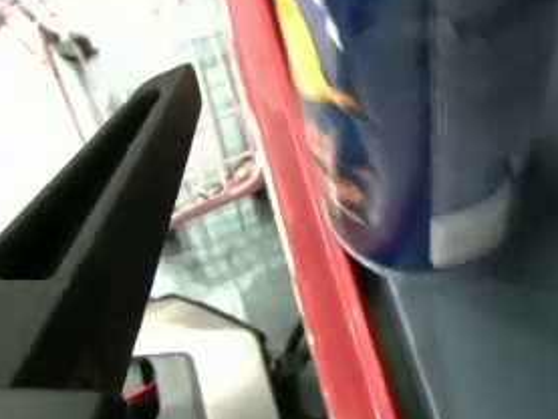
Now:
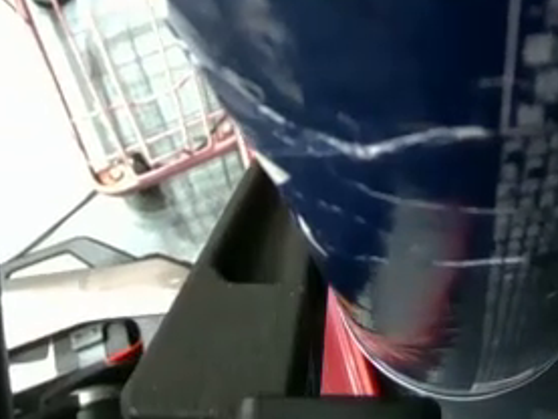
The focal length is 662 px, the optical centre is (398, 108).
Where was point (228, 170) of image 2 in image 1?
[242, 215]
